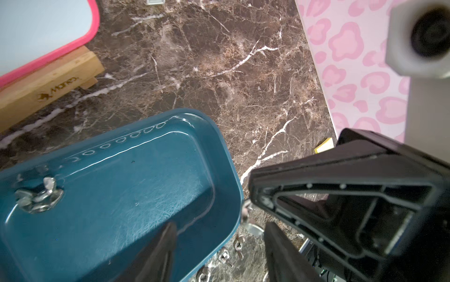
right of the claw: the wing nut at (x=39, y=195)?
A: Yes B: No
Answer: B: No
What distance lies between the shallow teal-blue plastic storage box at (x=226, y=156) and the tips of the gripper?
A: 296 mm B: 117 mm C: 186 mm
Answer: B: 117 mm
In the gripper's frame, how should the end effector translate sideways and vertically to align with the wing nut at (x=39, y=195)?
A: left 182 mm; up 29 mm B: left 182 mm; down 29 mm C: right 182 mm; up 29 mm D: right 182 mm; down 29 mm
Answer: B: left 182 mm; down 29 mm
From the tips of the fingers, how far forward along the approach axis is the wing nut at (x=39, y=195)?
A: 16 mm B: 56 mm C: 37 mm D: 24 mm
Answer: B: 56 mm
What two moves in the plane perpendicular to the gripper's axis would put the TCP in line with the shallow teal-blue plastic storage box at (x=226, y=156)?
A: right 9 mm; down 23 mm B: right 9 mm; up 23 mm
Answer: A: right 9 mm; down 23 mm
